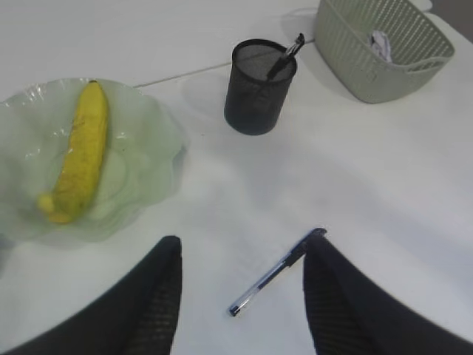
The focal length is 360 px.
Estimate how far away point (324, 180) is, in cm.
48.6
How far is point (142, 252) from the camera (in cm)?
39.3
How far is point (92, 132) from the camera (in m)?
0.422
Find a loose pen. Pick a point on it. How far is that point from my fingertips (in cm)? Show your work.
Where the fingertips would meet: at (243, 261), depth ≈ 12.0 cm
Loose pen: at (273, 274), depth ≈ 39.9 cm
Forward = object depth - fingertip depth = 39.9 - 12.0 = 27.9 cm
Right of the fingertips ≈ 3.8 cm
Down from the fingertips ≈ 8.8 cm
Straight-line distance = √(forward² + right² + down²) = √(27.9² + 3.8² + 8.8²) = 29.5 cm
